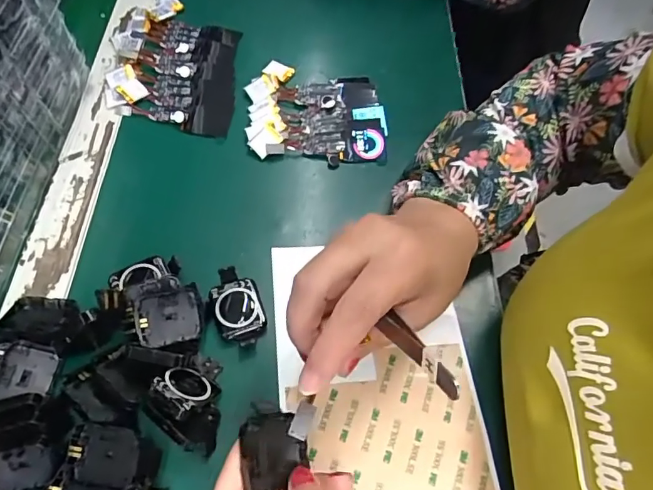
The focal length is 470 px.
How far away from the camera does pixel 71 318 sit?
0.299m

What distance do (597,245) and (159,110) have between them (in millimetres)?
339

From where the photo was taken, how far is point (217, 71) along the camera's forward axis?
16.52 inches

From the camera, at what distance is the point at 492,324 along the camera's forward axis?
1.094 feet

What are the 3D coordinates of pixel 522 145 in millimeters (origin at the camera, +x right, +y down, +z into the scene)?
(130, -66, 317)

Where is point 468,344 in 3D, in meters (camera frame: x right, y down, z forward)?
(0.099, 0.070, 0.332)

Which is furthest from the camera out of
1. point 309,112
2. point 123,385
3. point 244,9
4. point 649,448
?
point 244,9

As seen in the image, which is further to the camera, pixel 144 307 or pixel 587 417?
pixel 144 307

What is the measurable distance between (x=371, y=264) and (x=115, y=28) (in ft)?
1.270

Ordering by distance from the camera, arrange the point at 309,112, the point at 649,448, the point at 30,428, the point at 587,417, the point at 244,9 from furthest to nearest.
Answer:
the point at 244,9
the point at 309,112
the point at 30,428
the point at 587,417
the point at 649,448

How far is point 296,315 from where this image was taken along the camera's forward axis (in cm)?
22.8

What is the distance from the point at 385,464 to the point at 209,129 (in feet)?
0.940

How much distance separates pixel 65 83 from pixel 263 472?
33.5cm

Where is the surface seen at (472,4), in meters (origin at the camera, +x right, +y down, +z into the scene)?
(0.155, -0.256, 0.504)

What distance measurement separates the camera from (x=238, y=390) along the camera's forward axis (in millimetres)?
295

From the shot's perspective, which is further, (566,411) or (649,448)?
(566,411)

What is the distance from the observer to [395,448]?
0.929 ft

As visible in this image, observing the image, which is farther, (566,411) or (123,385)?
(123,385)

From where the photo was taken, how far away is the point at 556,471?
0.743 feet

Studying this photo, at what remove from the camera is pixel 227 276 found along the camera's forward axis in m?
0.325

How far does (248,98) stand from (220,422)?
26.7 cm

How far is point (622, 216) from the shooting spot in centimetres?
25.3

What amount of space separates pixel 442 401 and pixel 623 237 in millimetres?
140
